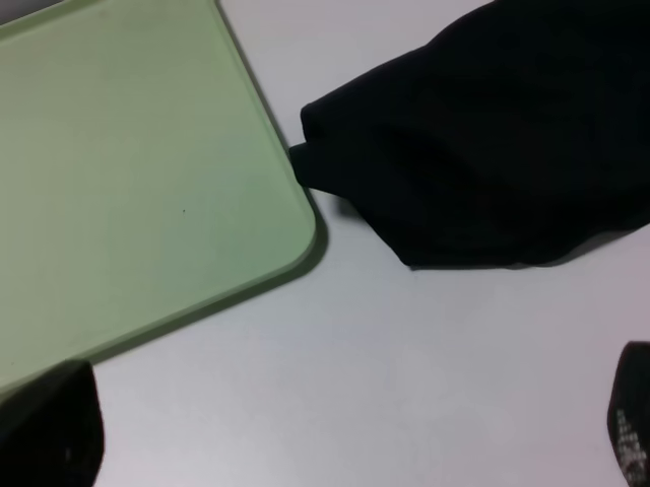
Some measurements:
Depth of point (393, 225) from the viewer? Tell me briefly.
Measured from the camera, point (393, 225) is 393 mm away.
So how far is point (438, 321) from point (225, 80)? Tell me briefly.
The 3D distance between point (438, 321) and point (225, 80) comes to 261 mm.
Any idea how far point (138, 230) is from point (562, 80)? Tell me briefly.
The direct distance between point (138, 230) and point (562, 80) works out to 306 mm.
